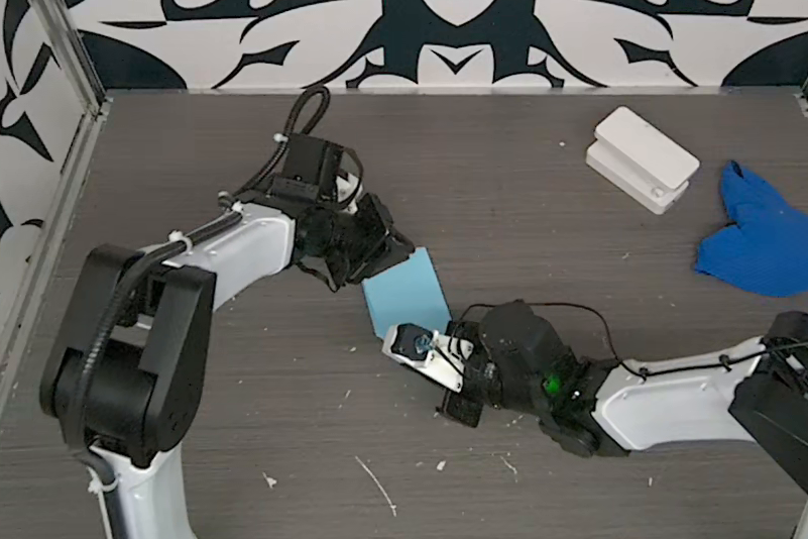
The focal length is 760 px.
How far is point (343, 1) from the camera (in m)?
1.159
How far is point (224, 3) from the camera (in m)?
1.158
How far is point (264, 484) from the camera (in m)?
0.853
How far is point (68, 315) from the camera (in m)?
0.531
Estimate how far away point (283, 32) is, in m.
1.204
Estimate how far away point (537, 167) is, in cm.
115.6
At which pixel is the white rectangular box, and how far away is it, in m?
(644, 163), 1.071 m
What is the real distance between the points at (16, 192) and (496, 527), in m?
0.745
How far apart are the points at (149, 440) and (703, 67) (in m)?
1.046
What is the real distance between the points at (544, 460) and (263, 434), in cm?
32.7
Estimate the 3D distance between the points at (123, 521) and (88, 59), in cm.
84.8
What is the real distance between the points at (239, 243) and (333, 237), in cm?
21.2
